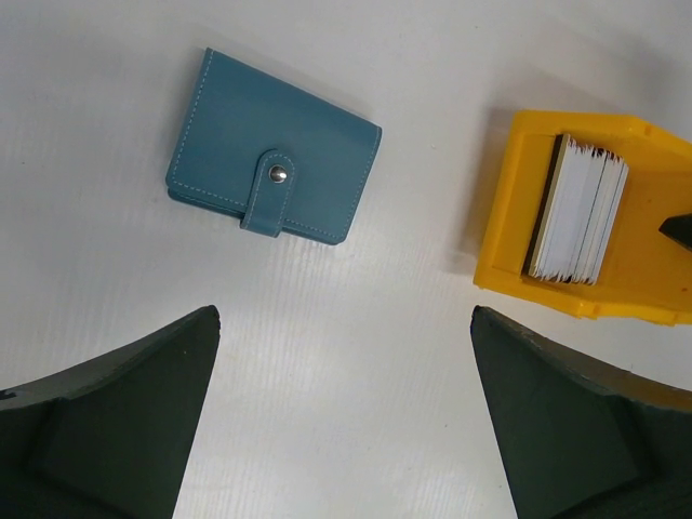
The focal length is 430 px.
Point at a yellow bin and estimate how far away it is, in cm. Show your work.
Location: (514, 205)
Endpoints: (581, 317), (599, 114)
Size in pixels = √((599 - 581)² + (317 - 114)²) = 204 px
Physical size ≈ 12.0 cm
Depth = focal length × physical size / size in pixels = 430 × 12.0 / 204 = 25.3 cm
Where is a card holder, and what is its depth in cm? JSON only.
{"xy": [273, 178], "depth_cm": 22.5}
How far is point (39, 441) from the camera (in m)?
0.06
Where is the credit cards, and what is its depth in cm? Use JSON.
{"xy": [579, 211], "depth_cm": 27.3}
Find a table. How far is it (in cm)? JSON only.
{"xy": [346, 281], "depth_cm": 27.8}
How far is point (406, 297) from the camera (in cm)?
29.9
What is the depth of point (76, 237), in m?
0.21
